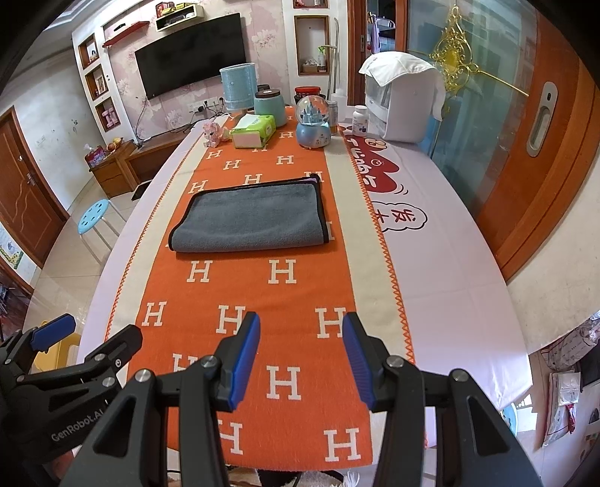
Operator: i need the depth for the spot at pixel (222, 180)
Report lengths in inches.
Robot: The spot at pixel (222, 180) sits about 21.4 in away.
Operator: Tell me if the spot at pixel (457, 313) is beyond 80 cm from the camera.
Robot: Nope.
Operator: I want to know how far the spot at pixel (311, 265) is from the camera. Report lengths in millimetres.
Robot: Depth: 375 mm.
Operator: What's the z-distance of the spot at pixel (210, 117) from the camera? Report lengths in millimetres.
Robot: Around 1920 mm.
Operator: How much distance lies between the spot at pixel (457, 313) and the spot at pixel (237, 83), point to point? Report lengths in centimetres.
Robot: Best guess: 93.9 cm.
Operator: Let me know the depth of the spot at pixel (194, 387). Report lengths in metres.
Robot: 0.065 m or so.
